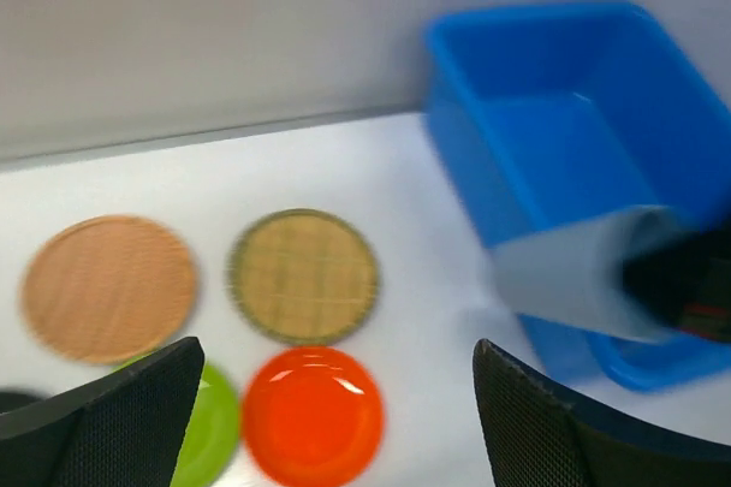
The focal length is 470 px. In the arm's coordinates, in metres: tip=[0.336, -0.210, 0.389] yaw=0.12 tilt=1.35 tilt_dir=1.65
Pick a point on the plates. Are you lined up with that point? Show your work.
Plates: at (305, 274)
Going straight down, the gripper lands at: (284, 471)
Error right in the picture ≈ 0.011 m
Error up in the picture ≈ 0.222 m
Picture right, in the arm's axes = (cos(yaw), sin(yaw)) = (cos(0.12), sin(0.12)) = (0.993, 0.120)
Picture up, in the arm's axes = (-sin(yaw), cos(yaw)) = (-0.120, 0.993)
Move = error right * picture right + error up * picture up = 0.011 * (0.993, 0.120) + 0.222 * (-0.120, 0.993) = (-0.016, 0.222) m
Target = tip + move = (0.336, -0.210) + (-0.016, 0.222) = (0.320, 0.012) m
Length of the move = sqrt((-0.016)^2 + 0.222^2) = 0.223 m
Lined up (within 0.02 m)? 0.223 >= 0.02, so no
